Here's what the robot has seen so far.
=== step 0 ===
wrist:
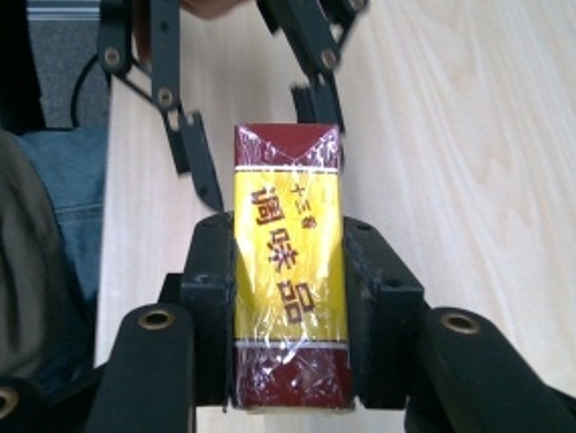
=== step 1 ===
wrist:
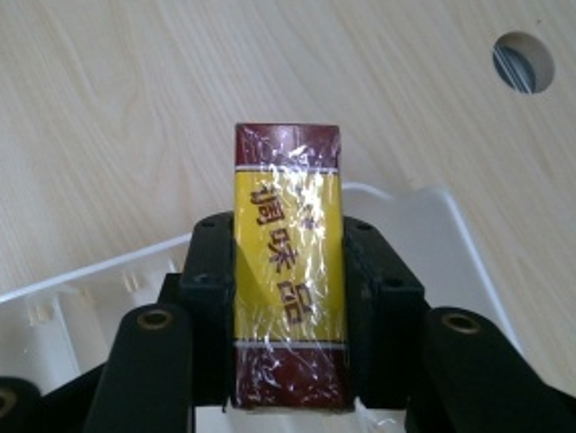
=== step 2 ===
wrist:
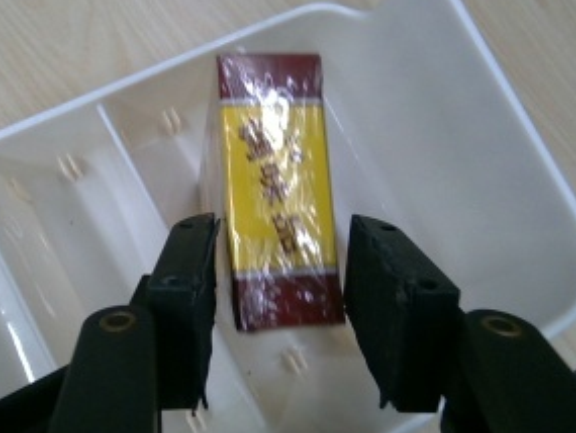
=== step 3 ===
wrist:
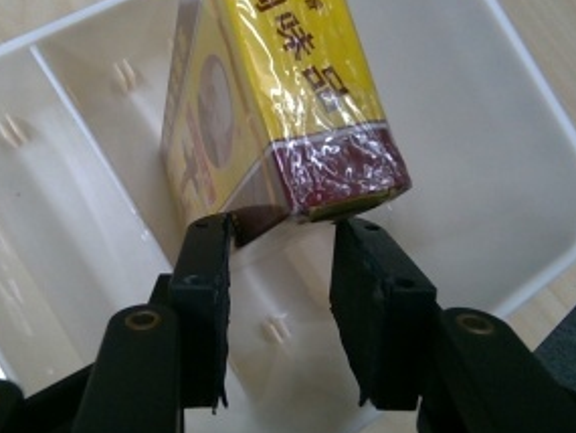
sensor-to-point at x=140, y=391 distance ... 5.3 cm.
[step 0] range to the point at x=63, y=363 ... 30.9 cm.
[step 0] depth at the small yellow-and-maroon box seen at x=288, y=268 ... 9.0 cm.
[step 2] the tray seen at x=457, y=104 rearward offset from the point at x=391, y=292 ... 8.9 cm.
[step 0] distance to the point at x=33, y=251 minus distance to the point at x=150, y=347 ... 23.6 cm.
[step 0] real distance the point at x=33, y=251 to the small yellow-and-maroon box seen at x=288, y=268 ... 27.8 cm.
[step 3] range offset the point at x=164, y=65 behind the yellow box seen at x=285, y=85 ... 11.9 cm.
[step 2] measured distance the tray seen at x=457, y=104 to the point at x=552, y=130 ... 13.7 cm.
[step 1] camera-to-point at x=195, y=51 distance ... 28.0 cm.
